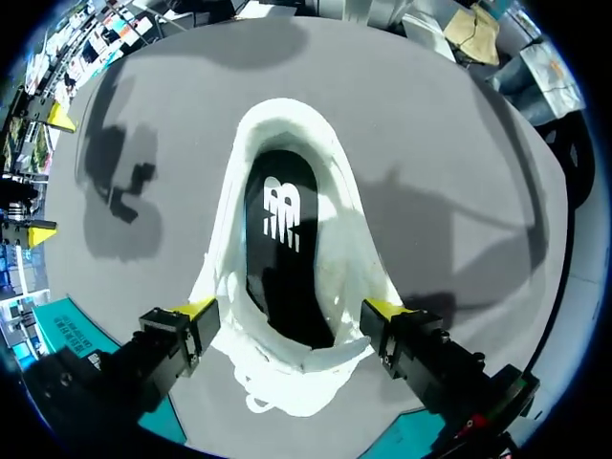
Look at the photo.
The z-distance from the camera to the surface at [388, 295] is 9 centimetres.
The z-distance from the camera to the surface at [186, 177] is 20 centimetres.
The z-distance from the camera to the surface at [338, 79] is 19 centimetres.
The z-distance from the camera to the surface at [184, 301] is 21 centimetres.
